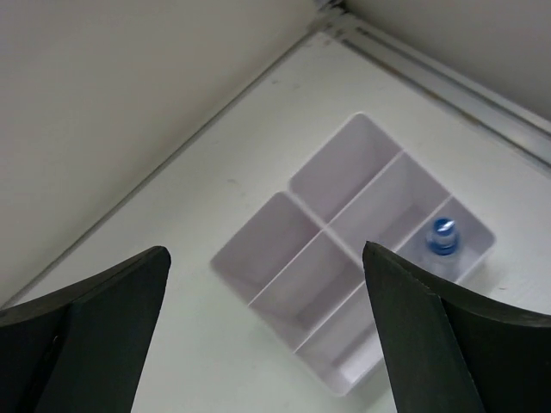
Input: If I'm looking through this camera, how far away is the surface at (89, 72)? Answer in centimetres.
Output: 42.7
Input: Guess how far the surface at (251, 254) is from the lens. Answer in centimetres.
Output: 31.2
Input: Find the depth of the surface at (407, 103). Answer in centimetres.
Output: 43.4
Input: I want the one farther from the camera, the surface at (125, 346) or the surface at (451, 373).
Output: surface at (125, 346)
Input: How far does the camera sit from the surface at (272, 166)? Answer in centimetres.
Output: 47.9
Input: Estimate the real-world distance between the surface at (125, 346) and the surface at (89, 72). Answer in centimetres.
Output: 43.1
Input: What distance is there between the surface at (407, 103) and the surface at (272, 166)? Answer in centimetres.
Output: 19.5
